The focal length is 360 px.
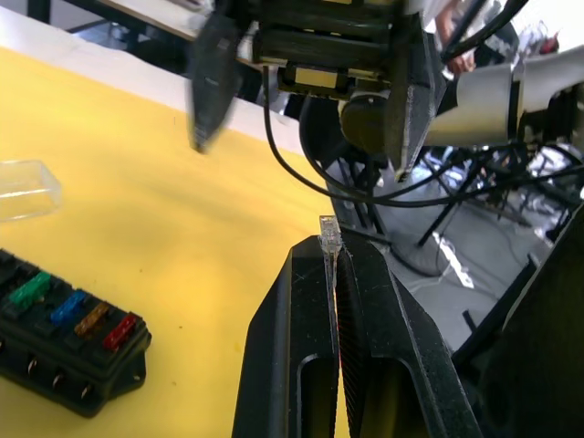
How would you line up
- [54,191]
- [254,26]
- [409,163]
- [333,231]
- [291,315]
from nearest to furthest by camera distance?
[291,315] < [333,231] < [409,163] < [254,26] < [54,191]

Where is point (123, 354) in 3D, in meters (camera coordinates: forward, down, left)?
(0.179, 0.069, 0.086)

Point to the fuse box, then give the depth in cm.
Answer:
(65, 328), 17.6 cm

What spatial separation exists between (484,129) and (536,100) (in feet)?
0.132

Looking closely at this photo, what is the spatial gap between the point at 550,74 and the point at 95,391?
362 millimetres

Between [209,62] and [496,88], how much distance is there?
0.257m

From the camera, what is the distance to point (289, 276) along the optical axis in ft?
0.240

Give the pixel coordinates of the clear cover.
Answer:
(22, 190)

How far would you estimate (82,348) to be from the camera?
171 mm

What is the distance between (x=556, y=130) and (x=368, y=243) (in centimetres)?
26.0

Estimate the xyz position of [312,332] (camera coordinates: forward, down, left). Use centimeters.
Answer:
(6.1, 2.0, -0.3)

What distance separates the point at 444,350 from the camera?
0.062 meters

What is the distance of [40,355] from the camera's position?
16.9 centimetres

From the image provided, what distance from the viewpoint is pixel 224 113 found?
13.4 cm

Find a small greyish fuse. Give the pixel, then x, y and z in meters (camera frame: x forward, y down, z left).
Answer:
[329,236], at (0.087, 0.005, -0.009)

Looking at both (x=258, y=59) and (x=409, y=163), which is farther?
(x=258, y=59)

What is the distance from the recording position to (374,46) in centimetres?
15.0

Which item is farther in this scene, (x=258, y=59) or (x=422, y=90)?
(x=258, y=59)

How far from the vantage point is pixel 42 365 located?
6.78 inches

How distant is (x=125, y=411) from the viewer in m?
0.189
